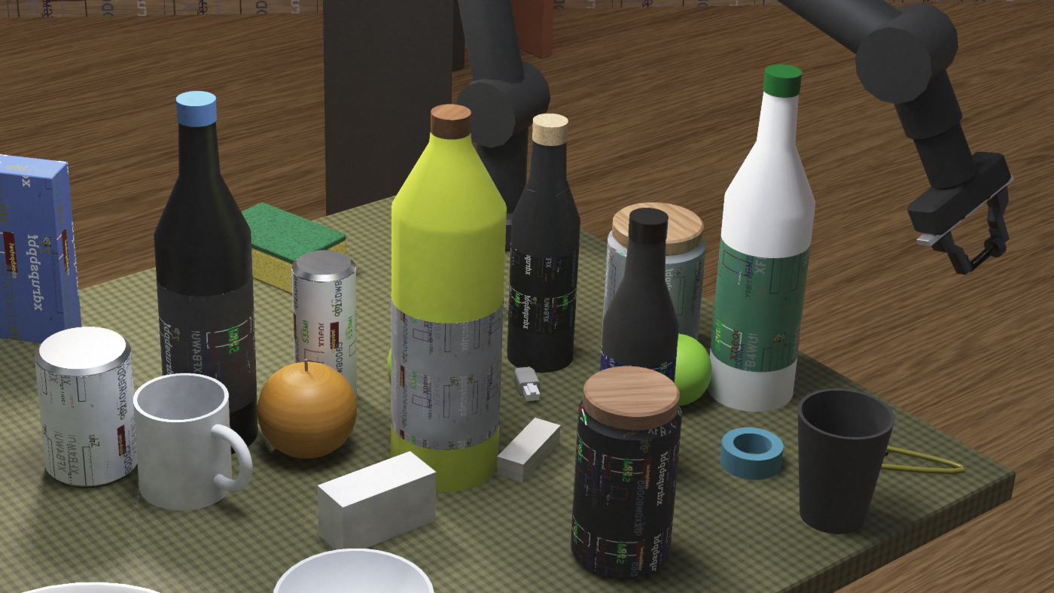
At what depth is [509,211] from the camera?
191.9 centimetres

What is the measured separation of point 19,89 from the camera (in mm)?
4386

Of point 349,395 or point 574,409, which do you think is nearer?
point 349,395

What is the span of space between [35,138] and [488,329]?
2876 mm

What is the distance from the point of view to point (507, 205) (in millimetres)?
1915

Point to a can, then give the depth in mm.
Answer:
(86, 406), 1490 mm

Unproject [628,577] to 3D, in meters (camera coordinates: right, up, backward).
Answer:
(0.076, -0.211, -1.442)

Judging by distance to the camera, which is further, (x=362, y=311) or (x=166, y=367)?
(x=362, y=311)

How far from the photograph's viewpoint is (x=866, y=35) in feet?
5.305

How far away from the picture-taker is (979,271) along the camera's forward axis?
3.755 metres

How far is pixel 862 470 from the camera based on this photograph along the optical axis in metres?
1.476

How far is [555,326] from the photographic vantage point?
169.4 cm

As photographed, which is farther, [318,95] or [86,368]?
[318,95]

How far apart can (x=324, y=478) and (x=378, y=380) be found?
0.525 ft

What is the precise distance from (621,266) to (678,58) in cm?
309.1

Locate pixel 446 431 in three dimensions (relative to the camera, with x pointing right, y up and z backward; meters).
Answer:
(-0.064, -0.107, -1.516)

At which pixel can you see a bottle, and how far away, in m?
(544, 256), 1.659 m

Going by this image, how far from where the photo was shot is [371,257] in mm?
1900

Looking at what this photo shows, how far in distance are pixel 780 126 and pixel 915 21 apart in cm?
15.3
